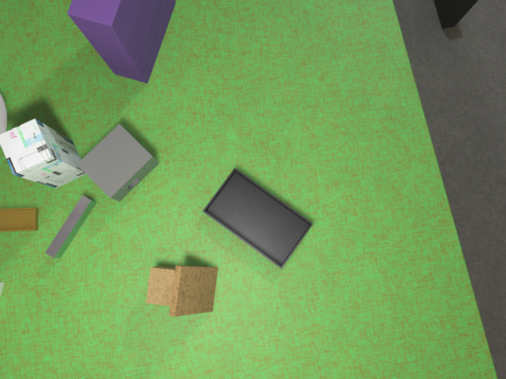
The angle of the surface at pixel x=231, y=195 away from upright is 90°.
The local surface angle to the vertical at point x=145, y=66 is 0°.
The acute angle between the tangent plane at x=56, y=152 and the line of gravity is 0°.
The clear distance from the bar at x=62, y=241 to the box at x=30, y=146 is 3.2 centimeters.
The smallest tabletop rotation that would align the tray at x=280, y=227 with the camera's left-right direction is 36°.
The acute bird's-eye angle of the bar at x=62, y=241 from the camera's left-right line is 59°.
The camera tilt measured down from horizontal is 82°.
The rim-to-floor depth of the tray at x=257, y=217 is 1.6 centimeters.
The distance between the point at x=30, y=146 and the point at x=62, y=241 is 14.7 centimeters.
